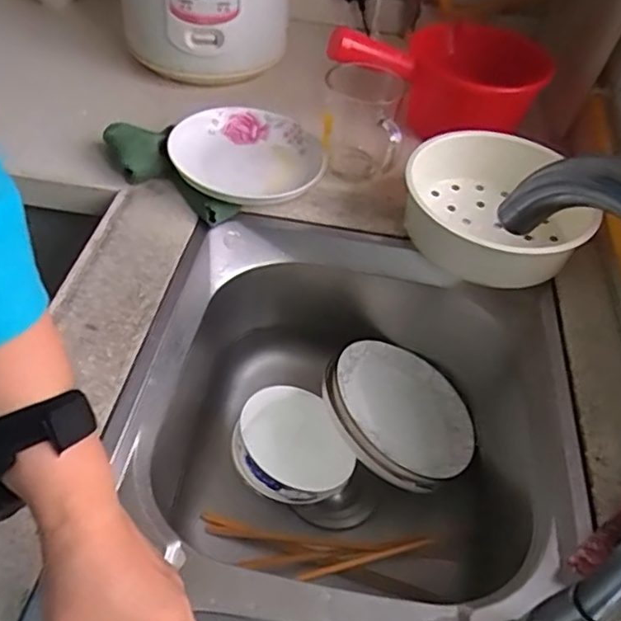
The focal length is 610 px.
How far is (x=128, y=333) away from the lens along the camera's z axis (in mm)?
541

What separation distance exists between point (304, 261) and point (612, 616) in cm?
43.6

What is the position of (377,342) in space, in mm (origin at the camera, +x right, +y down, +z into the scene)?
(78, 38, 716)

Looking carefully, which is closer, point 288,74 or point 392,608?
point 392,608

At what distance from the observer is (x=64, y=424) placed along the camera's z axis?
1.061 ft

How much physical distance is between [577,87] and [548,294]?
31.4 centimetres

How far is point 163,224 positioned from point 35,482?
1.212 feet

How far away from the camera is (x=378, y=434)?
0.662 metres

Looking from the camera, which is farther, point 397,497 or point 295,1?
point 295,1

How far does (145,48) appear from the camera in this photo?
0.816 metres

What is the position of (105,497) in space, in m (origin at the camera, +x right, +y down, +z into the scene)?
(-0.115, 0.105, 0.340)

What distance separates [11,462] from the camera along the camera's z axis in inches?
12.82

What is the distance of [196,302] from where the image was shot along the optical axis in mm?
593

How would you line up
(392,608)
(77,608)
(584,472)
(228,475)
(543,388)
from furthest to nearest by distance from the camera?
(228,475) → (543,388) → (584,472) → (392,608) → (77,608)

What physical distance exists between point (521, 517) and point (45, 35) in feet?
3.344

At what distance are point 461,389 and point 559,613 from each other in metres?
0.385

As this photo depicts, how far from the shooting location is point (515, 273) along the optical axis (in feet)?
1.903

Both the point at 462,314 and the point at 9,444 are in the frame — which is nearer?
the point at 9,444

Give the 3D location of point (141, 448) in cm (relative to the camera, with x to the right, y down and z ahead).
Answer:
(-13.7, 11.2, 49.2)

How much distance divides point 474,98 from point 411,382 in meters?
0.335

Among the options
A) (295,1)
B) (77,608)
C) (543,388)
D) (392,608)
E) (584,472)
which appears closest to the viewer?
(77,608)

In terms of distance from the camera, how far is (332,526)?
2.049ft

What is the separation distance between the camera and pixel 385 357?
72.0cm
